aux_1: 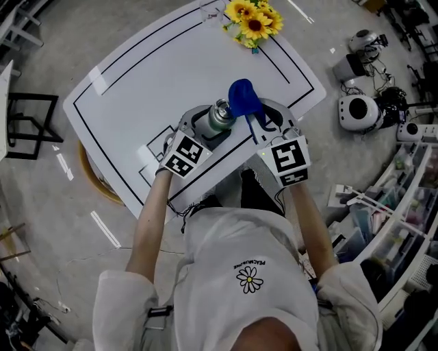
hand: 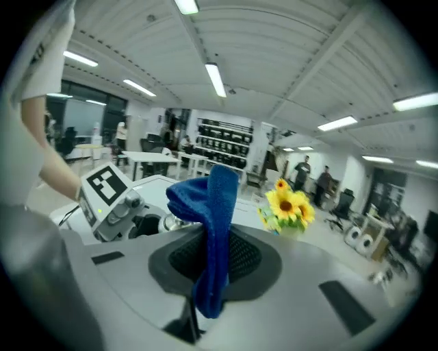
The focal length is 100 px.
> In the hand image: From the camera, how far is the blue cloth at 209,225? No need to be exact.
0.1 m
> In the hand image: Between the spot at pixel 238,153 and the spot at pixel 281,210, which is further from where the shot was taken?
The spot at pixel 238,153
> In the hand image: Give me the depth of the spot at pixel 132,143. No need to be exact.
3.6 m
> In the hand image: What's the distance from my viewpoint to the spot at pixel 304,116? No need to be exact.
2.5 m
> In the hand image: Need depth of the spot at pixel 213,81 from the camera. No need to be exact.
1.8 m
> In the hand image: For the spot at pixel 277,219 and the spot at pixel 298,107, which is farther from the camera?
The spot at pixel 298,107
